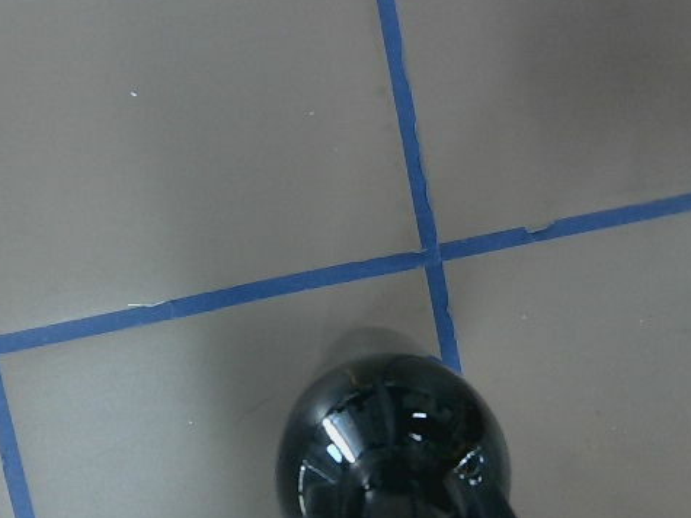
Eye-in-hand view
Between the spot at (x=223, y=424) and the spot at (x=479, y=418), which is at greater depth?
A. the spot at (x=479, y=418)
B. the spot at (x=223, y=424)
B. the spot at (x=223, y=424)
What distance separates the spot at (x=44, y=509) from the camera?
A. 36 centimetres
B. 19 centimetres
A. 36 centimetres
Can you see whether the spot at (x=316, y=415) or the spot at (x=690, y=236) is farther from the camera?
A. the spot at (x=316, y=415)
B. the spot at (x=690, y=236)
B. the spot at (x=690, y=236)
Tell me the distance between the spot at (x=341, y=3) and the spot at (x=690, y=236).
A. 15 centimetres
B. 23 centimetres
B. 23 centimetres
